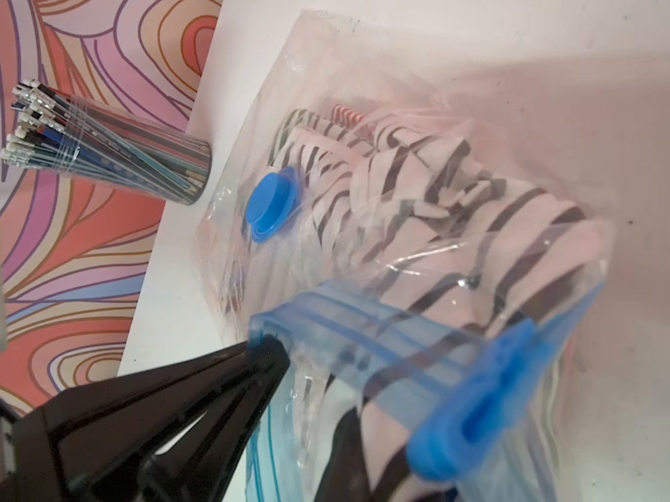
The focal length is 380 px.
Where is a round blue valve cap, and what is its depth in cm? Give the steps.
Position in the image: (272, 203)
Endpoints: (251, 233), (292, 172)
Span in the image = sqrt((292 - 251)**2 + (233 - 172)**2) = 73 px
Real span ~ 4.9 cm
Depth = focal length * real span / span in the image = 380 * 4.9 / 73 = 25.5 cm
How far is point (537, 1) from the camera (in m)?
0.237
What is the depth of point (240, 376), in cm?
16.6
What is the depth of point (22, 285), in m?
0.509
